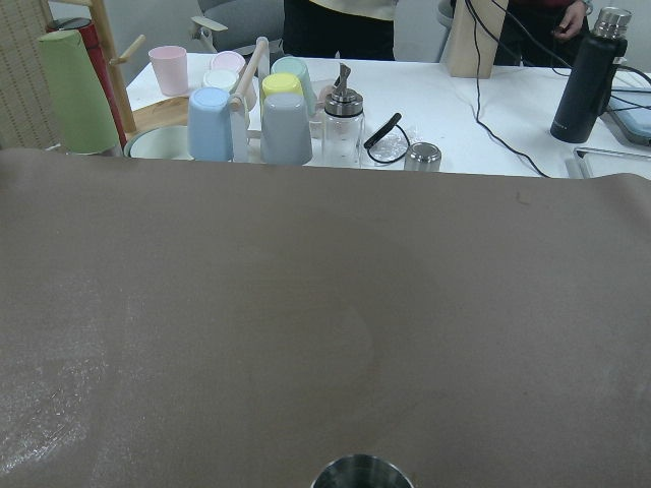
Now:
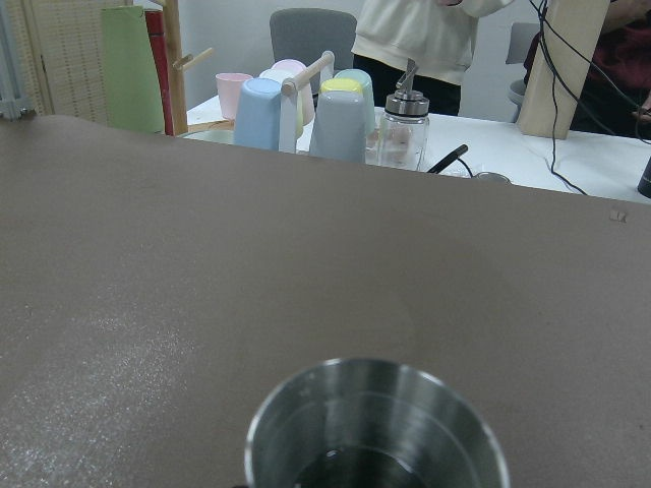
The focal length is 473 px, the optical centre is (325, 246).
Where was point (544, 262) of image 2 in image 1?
[464, 257]
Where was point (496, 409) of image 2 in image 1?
[431, 397]
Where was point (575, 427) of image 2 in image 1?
[482, 402]
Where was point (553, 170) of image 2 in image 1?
[478, 119]
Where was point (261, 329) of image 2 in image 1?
[261, 360]
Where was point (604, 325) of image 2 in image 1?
[506, 312]
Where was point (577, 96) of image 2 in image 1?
[497, 37]
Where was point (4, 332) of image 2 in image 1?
[69, 398]
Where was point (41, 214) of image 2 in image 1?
[48, 273]
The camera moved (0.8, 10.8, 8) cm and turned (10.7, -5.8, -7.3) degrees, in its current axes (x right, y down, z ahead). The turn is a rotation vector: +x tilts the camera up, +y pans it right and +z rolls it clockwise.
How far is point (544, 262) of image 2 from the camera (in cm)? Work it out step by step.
In image 1: (464, 257)
Lens distortion: small
Corrected for the turn = (464, 257) rotated by (-10.7, 5.8, 7.3) degrees = (514, 371)
Shift in y = 371 - 262 = 109 px
Pixels from centre = 371 - 246 = 125 px
Depth = (focal length * move down - pixels from centre * move ahead) / shift = (473 * 10.8 - 125 * 8) / 109 = (5108.4 - 1000) / 109 = 4108.4 / 109 = 37.7 cm
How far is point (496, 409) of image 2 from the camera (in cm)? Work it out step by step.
In image 1: (431, 397)
Lens distortion: small
Corrected for the turn = (431, 397) rotated by (-10.7, 5.8, 7.3) degrees = (466, 525)
Shift in y = 525 - 409 = 116 px
Pixels from centre = 525 - 246 = 279 px
Depth = (focal length * move down - pixels from centre * move ahead) / shift = (473 * 10.8 - 279 * 8) / 116 = (5108.4 - 2232) / 116 = 2876.4 / 116 = 24.8 cm
